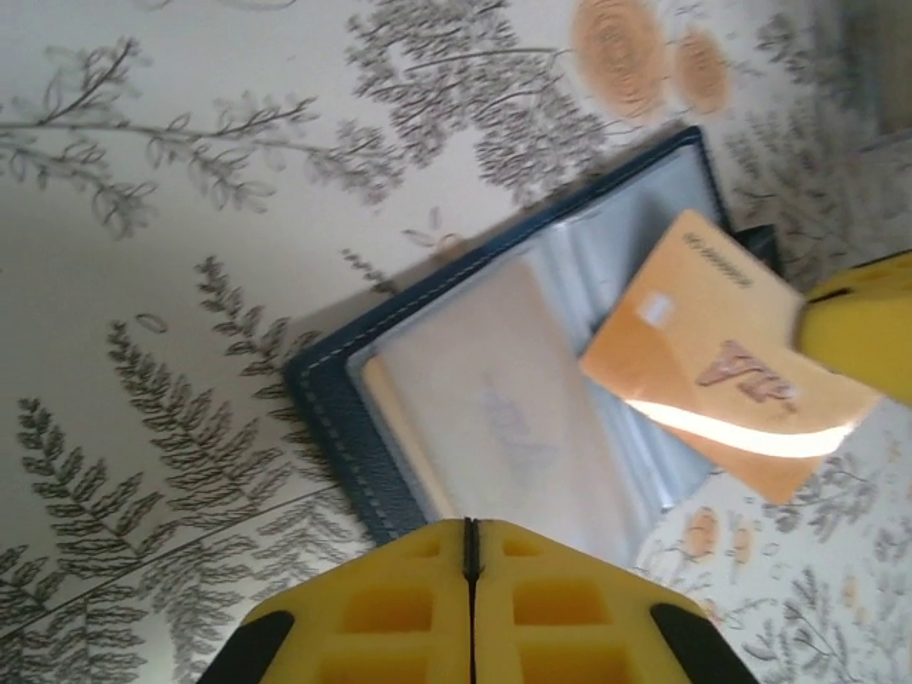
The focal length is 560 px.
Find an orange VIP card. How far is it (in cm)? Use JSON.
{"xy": [694, 349], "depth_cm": 16.0}
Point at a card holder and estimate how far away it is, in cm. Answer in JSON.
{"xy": [448, 405], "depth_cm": 13.2}
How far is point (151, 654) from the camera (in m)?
0.101
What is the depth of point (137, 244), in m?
0.100
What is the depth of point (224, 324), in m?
0.108
